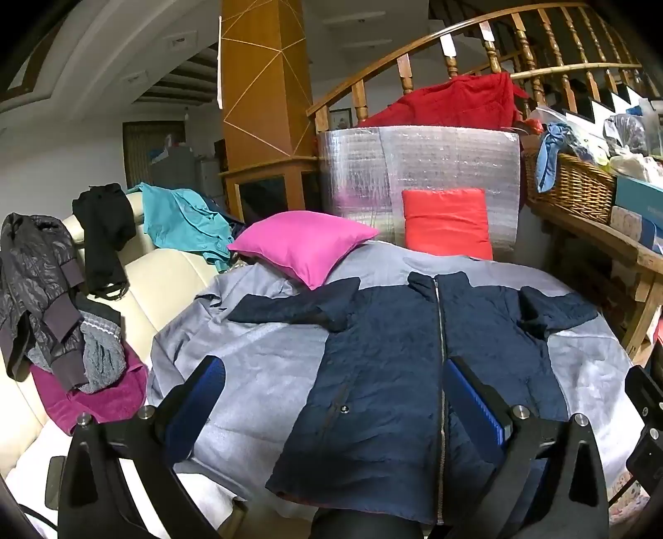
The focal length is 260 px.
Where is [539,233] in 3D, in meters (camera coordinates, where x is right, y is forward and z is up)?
(1.071, 0.962, 0.260)

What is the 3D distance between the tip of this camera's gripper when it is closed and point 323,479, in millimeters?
242

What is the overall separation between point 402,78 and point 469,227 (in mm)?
824

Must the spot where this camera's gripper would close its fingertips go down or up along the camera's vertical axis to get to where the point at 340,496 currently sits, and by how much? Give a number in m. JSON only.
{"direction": "down", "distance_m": 0.213}

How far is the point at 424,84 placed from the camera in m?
0.94

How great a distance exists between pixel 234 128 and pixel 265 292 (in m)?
0.88

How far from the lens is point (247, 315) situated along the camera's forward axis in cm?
66.4

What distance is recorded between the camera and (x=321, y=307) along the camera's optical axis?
1.752 feet

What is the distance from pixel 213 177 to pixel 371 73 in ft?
14.21

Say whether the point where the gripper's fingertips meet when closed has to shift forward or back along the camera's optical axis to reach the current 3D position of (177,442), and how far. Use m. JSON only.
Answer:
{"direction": "back", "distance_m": 0.071}

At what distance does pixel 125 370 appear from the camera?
17.09 inches

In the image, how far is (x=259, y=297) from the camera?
0.74 meters

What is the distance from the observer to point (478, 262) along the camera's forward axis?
0.85 m

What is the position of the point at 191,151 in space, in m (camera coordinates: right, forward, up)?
(-2.513, 3.608, 2.376)

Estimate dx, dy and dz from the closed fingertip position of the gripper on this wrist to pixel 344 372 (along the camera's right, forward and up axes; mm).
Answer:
(23, 299, -121)

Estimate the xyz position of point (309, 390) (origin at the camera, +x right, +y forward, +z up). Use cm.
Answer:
(-3.9, 42.3, -18.9)

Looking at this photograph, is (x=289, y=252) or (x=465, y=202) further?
(x=465, y=202)

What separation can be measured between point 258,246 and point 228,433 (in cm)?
58.2

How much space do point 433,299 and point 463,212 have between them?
0.61 metres

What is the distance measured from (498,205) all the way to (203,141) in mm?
5192

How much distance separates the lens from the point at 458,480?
0.707ft

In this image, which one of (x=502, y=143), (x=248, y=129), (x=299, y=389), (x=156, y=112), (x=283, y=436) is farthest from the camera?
(x=156, y=112)

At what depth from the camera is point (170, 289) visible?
65.5cm

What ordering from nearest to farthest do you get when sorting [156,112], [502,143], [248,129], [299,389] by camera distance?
[299,389], [502,143], [248,129], [156,112]

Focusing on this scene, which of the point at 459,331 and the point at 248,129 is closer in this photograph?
the point at 459,331

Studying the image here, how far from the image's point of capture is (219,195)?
4.32 m

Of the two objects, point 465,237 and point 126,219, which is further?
point 465,237
